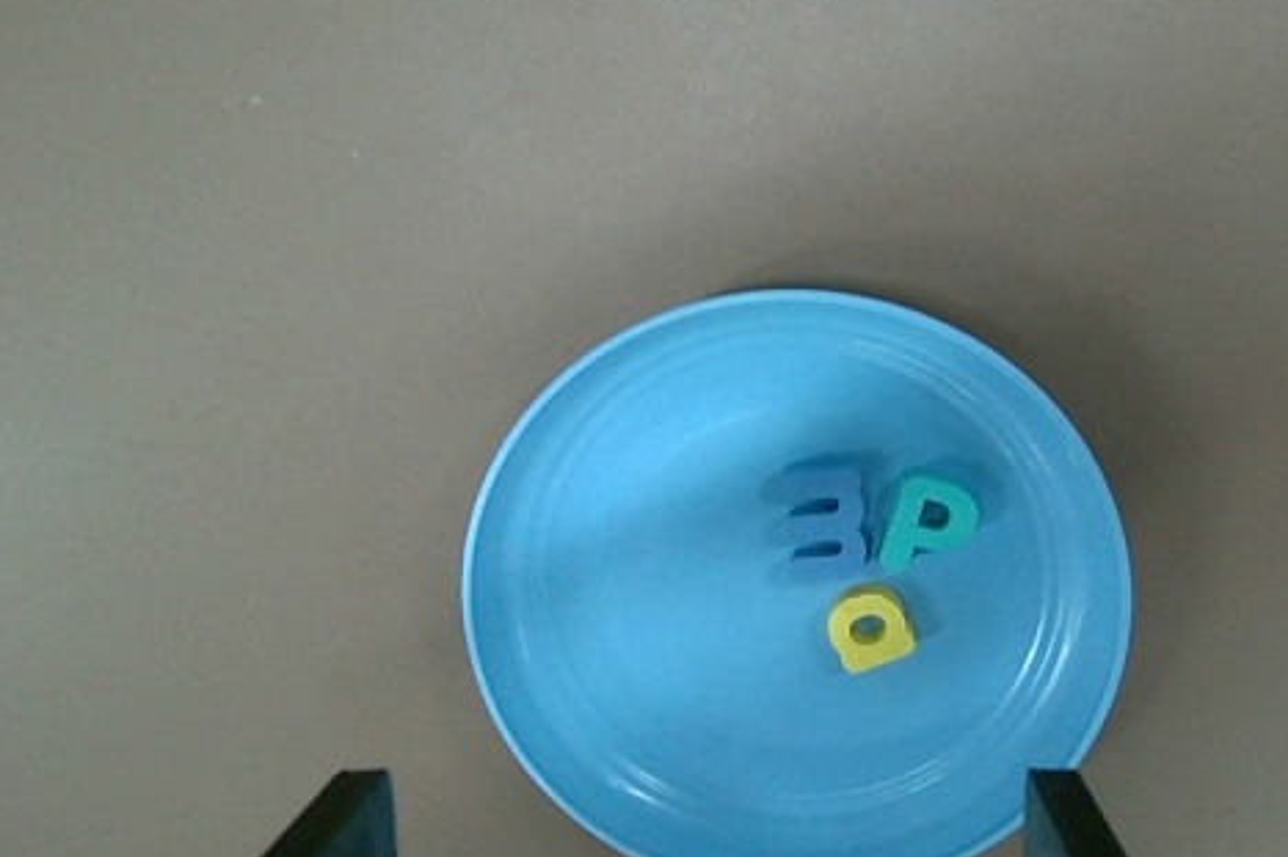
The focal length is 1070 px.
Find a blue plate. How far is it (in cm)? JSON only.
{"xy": [666, 682], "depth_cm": 34.2}
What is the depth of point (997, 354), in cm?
31.9
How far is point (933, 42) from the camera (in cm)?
29.8
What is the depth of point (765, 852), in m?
0.34
